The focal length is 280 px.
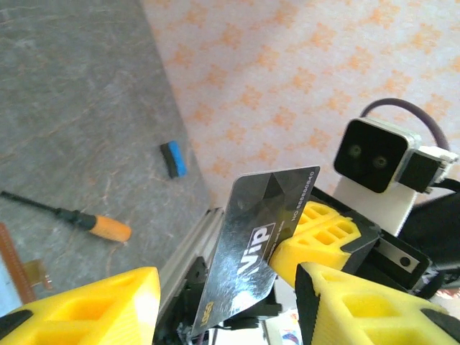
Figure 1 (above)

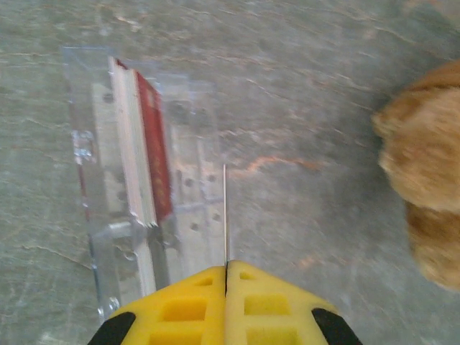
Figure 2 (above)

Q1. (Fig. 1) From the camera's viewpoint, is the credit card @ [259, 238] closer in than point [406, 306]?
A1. No

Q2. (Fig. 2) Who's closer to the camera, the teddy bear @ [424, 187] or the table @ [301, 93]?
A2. The teddy bear

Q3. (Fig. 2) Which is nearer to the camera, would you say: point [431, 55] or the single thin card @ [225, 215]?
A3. The single thin card @ [225, 215]

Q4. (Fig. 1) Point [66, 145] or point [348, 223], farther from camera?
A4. Point [66, 145]

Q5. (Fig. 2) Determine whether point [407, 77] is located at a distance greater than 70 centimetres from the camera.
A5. No

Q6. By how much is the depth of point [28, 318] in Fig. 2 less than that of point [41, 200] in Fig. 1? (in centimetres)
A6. 5.5 centimetres

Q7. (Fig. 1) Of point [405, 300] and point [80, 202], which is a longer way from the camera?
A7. Point [80, 202]

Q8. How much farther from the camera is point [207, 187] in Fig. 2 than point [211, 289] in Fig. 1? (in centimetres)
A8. 14.0 centimetres

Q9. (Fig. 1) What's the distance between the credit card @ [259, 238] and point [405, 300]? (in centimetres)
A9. 6.7 centimetres

